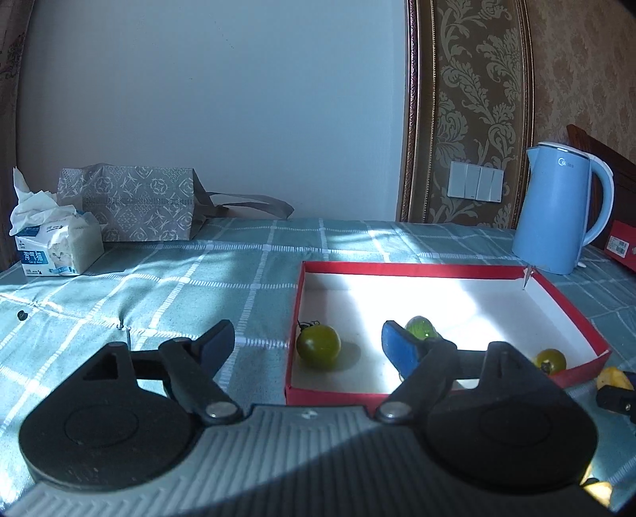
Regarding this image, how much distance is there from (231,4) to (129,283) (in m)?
0.70

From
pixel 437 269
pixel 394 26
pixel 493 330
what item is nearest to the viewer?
pixel 493 330

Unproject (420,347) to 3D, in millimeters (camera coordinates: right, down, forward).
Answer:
(42, 36, 102)

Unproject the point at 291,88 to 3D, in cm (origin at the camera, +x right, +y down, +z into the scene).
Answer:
(-3.8, -38.5, 62.4)

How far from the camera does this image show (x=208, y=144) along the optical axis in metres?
0.67

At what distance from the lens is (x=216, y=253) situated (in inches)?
16.86

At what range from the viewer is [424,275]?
0.34 m

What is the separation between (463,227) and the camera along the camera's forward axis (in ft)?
1.95

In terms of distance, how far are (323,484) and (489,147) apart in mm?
811

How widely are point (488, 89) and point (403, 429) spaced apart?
81.8 centimetres

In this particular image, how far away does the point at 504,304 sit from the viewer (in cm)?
30.3

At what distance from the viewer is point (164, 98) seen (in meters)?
0.63

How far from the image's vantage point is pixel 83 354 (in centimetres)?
20.2

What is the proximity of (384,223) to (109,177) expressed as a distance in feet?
1.77

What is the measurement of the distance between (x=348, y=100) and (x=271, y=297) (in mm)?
524

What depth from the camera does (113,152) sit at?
66.9cm

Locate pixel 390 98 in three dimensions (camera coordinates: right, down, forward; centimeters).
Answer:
(19.5, -36.4, 61.3)

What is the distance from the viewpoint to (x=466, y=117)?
598 mm

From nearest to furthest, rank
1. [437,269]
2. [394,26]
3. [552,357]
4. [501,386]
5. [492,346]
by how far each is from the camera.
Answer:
1. [501,386]
2. [492,346]
3. [552,357]
4. [437,269]
5. [394,26]

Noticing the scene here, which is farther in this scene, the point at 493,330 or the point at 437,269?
the point at 437,269

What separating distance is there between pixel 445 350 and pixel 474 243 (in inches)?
20.18

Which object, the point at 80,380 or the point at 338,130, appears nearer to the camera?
the point at 80,380

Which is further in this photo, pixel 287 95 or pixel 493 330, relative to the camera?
pixel 287 95
